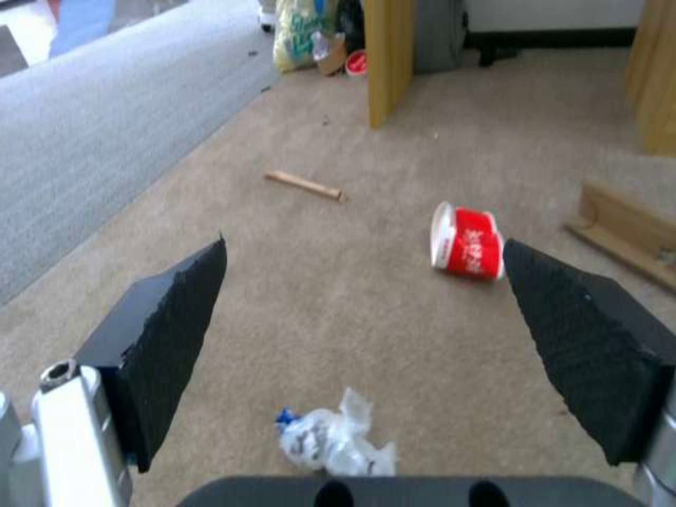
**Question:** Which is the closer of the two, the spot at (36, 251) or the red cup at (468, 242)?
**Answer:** red cup at (468, 242)

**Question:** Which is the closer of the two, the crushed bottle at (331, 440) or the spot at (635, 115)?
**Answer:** crushed bottle at (331, 440)

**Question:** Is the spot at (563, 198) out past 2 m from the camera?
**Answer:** no

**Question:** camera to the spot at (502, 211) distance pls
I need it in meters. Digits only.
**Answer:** 0.721

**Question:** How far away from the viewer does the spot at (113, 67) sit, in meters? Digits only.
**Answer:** 2.115

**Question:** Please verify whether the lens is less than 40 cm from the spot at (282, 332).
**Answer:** no

